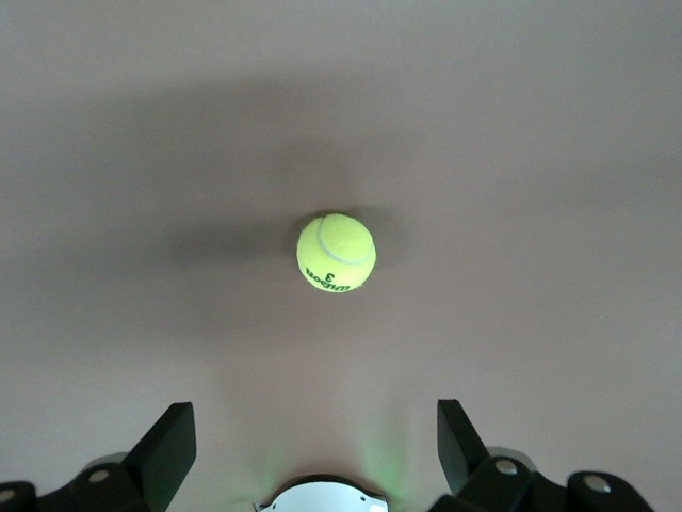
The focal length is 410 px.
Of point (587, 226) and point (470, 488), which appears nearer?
point (470, 488)

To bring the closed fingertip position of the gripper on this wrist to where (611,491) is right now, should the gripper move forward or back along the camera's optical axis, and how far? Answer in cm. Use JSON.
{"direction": "back", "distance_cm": 7.2}

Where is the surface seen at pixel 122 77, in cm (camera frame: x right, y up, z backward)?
(-16.6, 13.6, -30.7)

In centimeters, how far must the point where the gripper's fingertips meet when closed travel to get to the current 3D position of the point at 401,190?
23.6

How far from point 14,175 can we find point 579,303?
0.538m

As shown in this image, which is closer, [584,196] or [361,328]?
[584,196]

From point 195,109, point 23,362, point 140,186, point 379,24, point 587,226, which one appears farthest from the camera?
point 23,362

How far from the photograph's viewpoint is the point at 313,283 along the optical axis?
1.105 ft

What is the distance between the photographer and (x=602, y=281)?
0.412m

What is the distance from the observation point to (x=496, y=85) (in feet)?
1.051

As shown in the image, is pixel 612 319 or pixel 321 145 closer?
pixel 321 145

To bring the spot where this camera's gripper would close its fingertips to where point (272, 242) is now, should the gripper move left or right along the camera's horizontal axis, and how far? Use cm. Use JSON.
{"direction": "left", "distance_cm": 5.4}

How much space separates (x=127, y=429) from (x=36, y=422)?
0.101 m

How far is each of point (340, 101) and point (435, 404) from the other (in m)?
0.358

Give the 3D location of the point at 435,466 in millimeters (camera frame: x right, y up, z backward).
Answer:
(122, -278, -545)

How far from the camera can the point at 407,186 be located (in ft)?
1.173

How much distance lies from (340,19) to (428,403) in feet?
1.339

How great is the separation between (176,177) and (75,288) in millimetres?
161

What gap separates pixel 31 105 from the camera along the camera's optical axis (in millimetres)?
314

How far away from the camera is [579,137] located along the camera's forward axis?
342 millimetres

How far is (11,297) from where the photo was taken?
0.395 m

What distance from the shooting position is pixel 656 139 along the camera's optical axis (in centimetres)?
34.5

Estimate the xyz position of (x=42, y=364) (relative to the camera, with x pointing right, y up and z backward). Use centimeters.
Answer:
(-32.2, -11.4, -43.7)

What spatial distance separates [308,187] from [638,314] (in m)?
0.373

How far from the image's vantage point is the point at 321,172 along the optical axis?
349 mm

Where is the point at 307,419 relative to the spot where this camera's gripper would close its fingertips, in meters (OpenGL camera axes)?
(-0.033, -0.135, -0.331)

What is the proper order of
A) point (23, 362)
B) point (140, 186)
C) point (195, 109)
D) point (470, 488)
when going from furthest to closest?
point (23, 362), point (140, 186), point (195, 109), point (470, 488)
